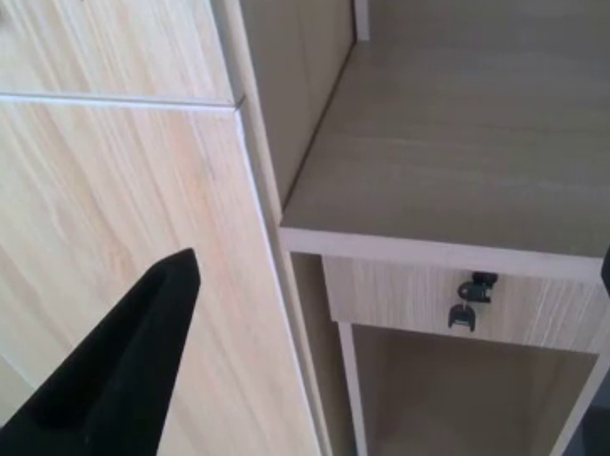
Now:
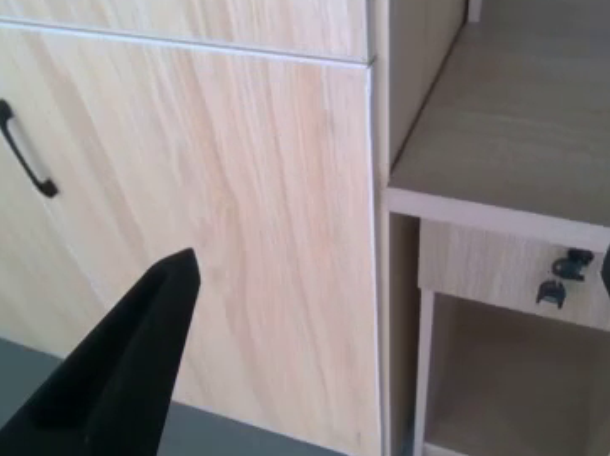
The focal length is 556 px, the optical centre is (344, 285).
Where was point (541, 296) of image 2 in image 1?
[452, 320]
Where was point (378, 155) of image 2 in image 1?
[266, 196]
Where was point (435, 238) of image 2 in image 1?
[339, 272]
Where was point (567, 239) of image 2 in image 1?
[468, 264]
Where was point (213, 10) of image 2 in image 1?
[61, 62]
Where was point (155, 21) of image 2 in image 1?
[2, 76]
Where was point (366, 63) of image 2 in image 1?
[233, 105]
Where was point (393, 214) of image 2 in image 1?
[292, 253]
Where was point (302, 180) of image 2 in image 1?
[192, 227]
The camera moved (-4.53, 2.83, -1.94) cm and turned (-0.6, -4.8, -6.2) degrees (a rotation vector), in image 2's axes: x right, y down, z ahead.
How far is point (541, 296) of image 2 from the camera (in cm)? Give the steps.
Same point in image 1: (452, 320)
Lens distortion: small
Without the rotation = (452, 320) rotated by (0.6, 4.8, 6.2) degrees = (497, 329)
Disparity in x = 497 - 541 = -44 px
Pixels from centre = 497 - 344 = 153 px
Depth = (focal length * move right - pixels from centre * move ahead) / disparity = (556 * (-4.53) - 153 * (-1.94)) / (-44) = (-2518.68 - (-296.82)) / (-44) = -2221.86 / (-44) = 50.5 cm
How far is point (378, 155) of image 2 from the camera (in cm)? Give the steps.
Same point in image 1: (266, 196)
Lens distortion: small
Without the rotation = (266, 196) rotated by (0.6, 4.8, 6.2) degrees = (323, 185)
Disparity in x = 323 - 378 = -55 px
Pixels from centre = 323 - 344 = -21 px
Depth = (focal length * move right - pixels from centre * move ahead) / disparity = (556 * (-4.53) - (-21) * (-1.94)) / (-55) = (-2518.68 - 40.74) / (-55) = -2559.42 / (-55) = 46.5 cm
